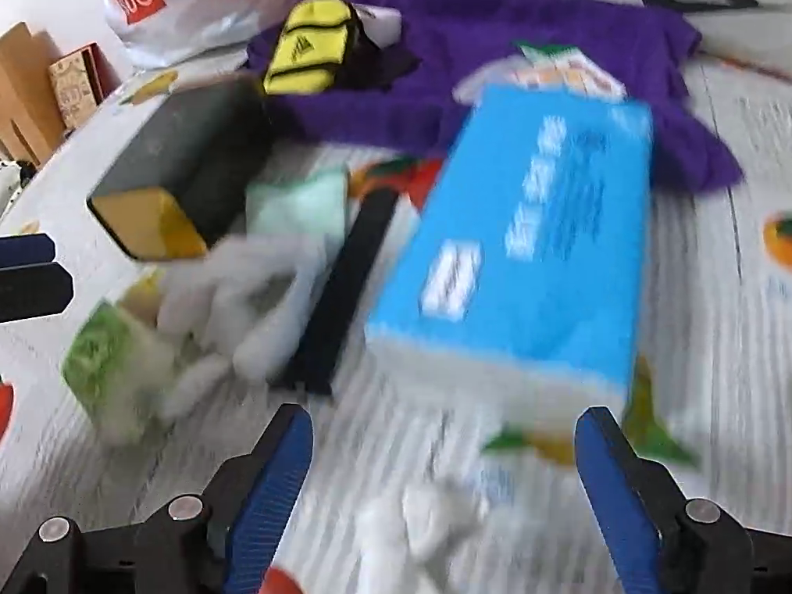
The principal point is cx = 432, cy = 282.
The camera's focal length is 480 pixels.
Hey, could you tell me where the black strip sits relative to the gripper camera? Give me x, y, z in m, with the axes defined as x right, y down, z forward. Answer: -0.047, 0.000, 0.237
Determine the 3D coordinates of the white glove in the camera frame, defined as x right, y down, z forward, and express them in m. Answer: -0.009, 0.104, 0.154
